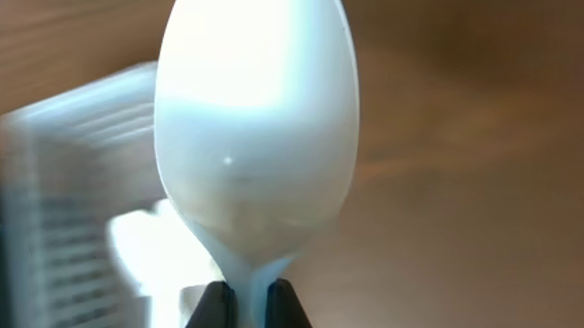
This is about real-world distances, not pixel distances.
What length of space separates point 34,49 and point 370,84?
30.1 cm

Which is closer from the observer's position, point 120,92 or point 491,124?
point 120,92

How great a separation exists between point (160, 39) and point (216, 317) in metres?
0.321

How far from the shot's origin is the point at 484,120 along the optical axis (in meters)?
0.299

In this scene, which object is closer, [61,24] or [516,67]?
[516,67]

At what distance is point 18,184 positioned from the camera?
0.273 meters

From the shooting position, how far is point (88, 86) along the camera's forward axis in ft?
0.871

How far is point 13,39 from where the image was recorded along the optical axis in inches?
15.47

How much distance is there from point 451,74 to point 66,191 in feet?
0.916

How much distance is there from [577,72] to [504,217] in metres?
0.099

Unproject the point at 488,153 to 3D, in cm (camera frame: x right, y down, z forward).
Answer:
(12.2, -0.7, 29.6)

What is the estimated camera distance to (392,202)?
12.04 inches

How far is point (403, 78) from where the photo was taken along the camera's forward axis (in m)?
0.312

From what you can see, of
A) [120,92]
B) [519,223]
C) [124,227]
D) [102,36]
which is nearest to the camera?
[120,92]

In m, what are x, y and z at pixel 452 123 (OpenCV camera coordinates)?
(0.103, -0.027, 0.303)

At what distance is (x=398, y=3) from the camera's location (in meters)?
0.318

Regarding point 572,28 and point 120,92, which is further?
point 572,28

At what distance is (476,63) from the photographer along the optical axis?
0.994 feet

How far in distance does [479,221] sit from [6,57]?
417mm

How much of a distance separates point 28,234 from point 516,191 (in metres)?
0.306

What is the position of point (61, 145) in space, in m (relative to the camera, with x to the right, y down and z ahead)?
(-0.169, -0.014, 0.315)

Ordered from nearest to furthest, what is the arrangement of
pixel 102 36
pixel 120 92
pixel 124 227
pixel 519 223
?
1. pixel 120 92
2. pixel 519 223
3. pixel 124 227
4. pixel 102 36

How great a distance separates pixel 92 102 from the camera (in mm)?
274
